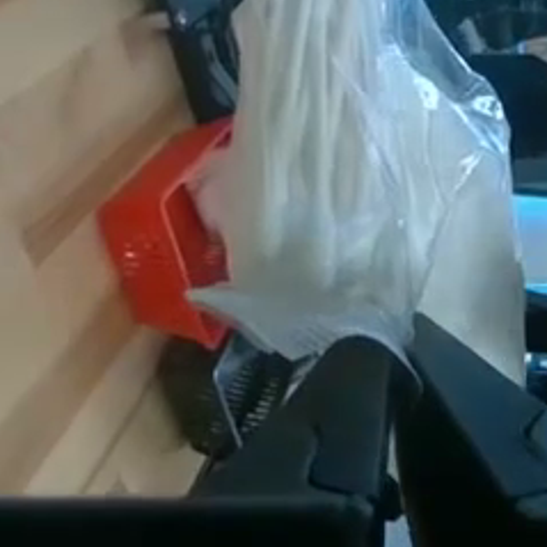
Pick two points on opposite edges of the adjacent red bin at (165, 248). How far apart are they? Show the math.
Physical size ≈ 13.0 cm
Edges: (161, 329), (165, 144)
Apparent size = √((165 - 161)² + (329 - 144)²) = 185 px
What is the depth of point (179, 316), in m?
0.478
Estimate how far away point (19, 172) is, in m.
0.405
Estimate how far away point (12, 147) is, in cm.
40.0
